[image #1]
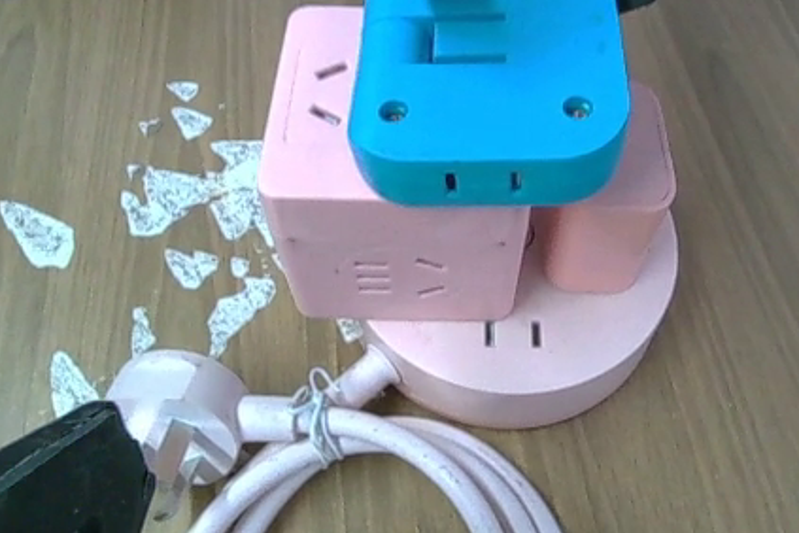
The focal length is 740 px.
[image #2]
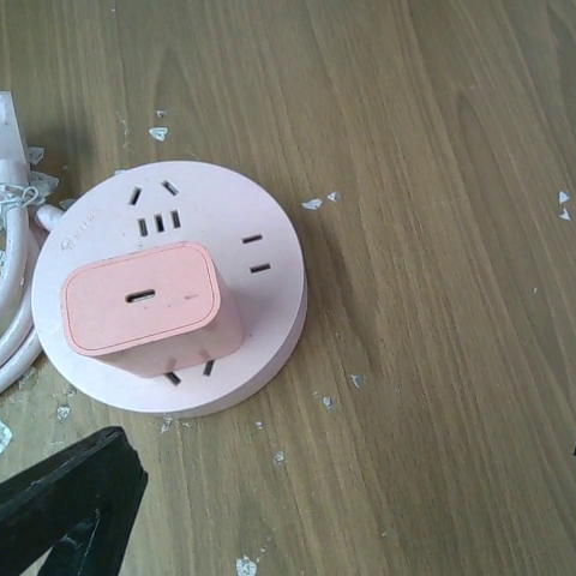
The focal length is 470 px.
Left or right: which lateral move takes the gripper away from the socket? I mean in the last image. right
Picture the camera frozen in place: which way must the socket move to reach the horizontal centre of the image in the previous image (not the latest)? left
